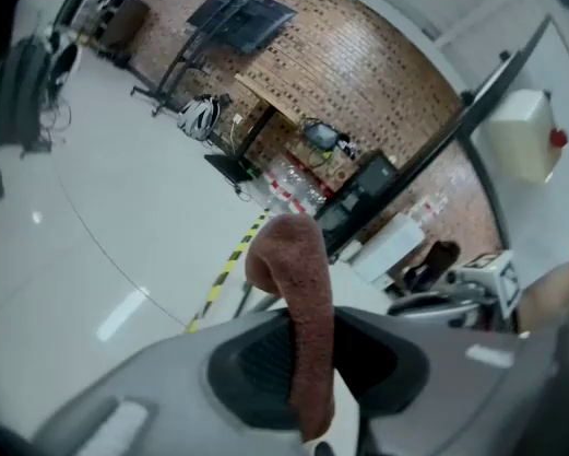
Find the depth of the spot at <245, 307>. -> about 63.2 centimetres
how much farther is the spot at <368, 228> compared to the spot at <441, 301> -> about 161.6 centimetres
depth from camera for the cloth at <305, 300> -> about 8.3 centimetres
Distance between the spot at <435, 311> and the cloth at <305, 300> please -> about 15.1 centimetres
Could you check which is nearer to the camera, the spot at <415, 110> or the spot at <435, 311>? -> the spot at <435, 311>
